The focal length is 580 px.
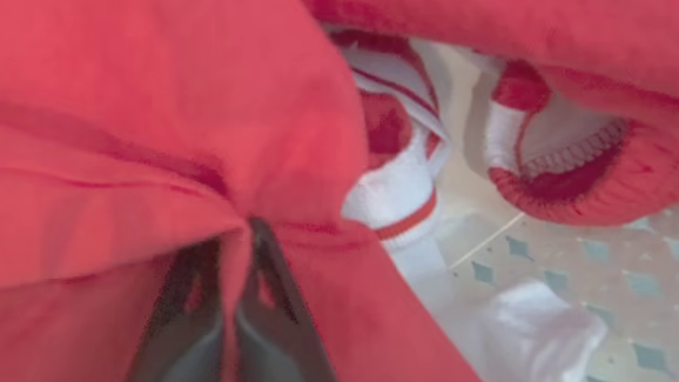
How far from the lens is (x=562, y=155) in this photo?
150 mm

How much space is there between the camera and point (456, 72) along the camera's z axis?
0.524ft

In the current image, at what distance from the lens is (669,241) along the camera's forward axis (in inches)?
5.50

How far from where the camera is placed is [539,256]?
0.515 ft

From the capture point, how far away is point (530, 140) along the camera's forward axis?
15.6 centimetres
